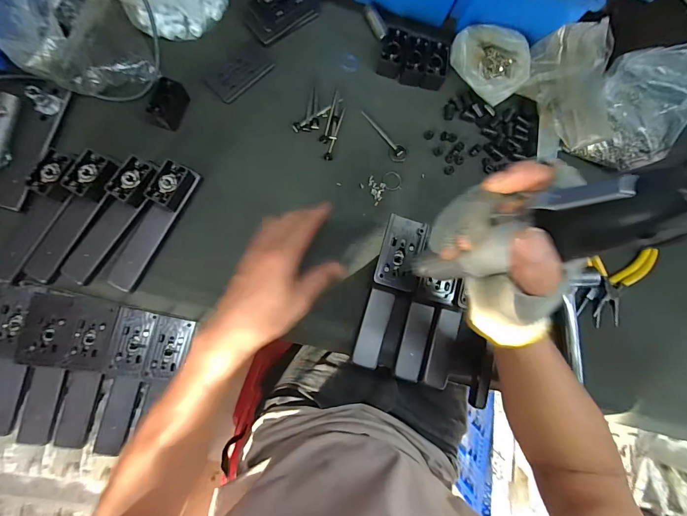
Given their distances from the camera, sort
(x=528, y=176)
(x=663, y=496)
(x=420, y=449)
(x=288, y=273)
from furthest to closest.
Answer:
(x=663, y=496) > (x=420, y=449) > (x=288, y=273) > (x=528, y=176)

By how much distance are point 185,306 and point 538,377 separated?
0.40m

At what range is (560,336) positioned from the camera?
46.6 centimetres

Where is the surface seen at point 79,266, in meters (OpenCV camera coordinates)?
(-0.316, 0.010, 0.420)

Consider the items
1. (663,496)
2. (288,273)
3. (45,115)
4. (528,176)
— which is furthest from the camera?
(663,496)

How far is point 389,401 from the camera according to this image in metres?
0.52

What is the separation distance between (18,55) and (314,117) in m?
0.33

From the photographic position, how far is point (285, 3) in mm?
461

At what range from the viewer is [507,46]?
1.568ft

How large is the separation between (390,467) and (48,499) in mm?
469

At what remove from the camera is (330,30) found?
0.49m

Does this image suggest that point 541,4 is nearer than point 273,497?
No

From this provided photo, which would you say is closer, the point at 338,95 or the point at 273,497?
the point at 273,497

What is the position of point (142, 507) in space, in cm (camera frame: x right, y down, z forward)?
(-19.0, 23.5, 33.2)

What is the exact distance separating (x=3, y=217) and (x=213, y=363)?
33.3cm

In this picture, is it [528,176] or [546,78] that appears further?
[546,78]

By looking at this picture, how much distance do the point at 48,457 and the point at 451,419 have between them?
55.4 cm

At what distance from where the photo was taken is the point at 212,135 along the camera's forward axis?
46.3 cm

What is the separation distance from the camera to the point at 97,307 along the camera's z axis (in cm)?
43.5

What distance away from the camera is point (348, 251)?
45.3 cm

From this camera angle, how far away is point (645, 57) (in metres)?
0.41

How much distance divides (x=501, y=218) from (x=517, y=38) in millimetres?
371

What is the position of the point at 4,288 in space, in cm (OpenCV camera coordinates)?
(-40.7, 3.6, 42.1)
